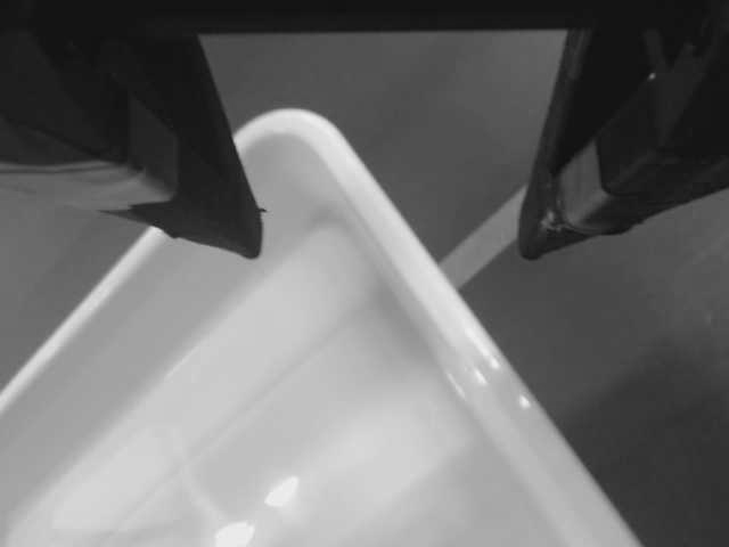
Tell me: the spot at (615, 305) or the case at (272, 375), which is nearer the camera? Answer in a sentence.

Between the spot at (615, 305) and the case at (272, 375), the one that comes first in depth is the spot at (615, 305).

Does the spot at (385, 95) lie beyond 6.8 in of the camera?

Yes

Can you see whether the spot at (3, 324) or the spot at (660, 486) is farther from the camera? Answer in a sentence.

Of the two, the spot at (3, 324) and the spot at (660, 486), the farther is the spot at (3, 324).

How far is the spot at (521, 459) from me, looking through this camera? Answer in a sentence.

The spot at (521, 459) is at a depth of 8.9 in.

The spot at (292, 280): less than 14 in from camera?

Yes

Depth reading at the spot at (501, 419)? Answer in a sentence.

Seen from the camera, the spot at (501, 419) lies at a depth of 9.1 in.

